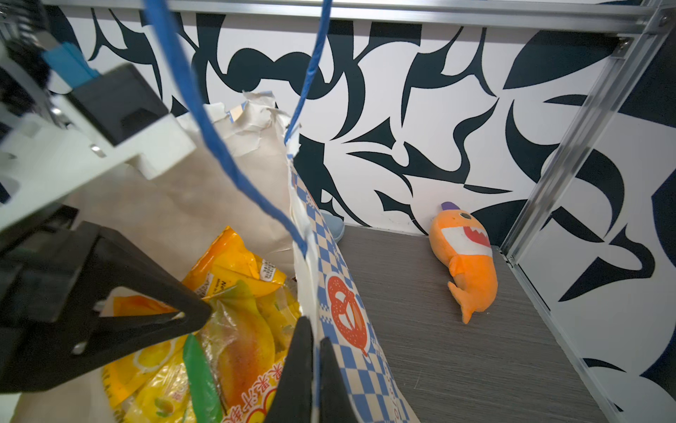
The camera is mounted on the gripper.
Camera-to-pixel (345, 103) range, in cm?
50.1 cm.
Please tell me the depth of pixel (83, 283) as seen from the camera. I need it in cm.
10.7 cm.
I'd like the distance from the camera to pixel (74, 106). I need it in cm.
9.6 cm.
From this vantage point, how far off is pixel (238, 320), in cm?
15.7 cm.
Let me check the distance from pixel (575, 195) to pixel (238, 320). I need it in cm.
62.4 cm.
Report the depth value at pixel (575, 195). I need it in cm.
45.4 cm.
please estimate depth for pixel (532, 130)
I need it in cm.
47.2 cm.
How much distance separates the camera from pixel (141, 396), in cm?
14.6 cm.
